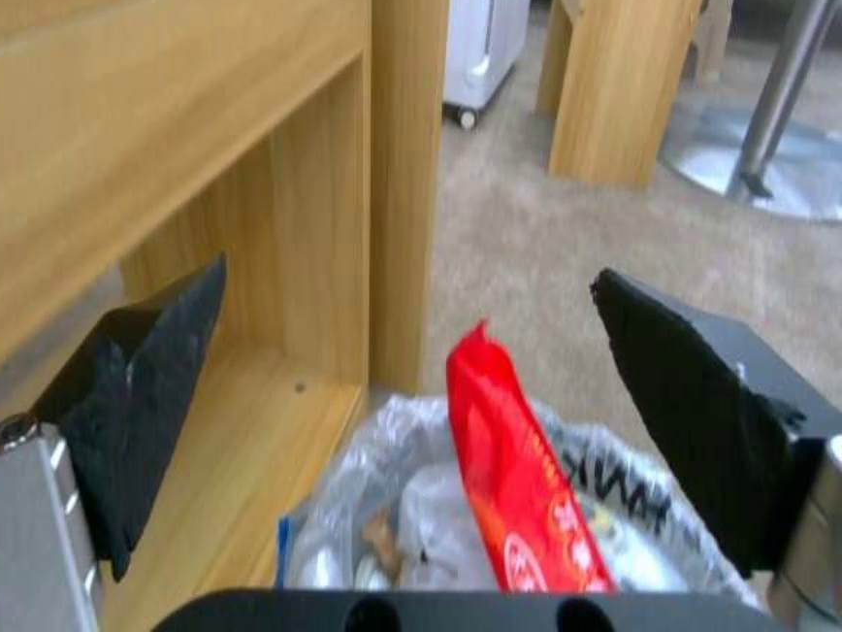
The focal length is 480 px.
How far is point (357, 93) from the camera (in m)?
0.468
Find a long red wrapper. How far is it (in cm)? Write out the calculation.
Position in the image: (517, 477)
Opposite edges: (465, 492), (554, 452)
Span in pixels = sqrt((554 - 465)^2 + (492 - 452)^2) = 98 px
Physical span ≈ 5.8 cm
Distance from the camera = focal length * physical span / span in pixels = 480 * 5.8 / 98 = 28.4 cm
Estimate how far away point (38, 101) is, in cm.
19.1
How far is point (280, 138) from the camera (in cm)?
52.0
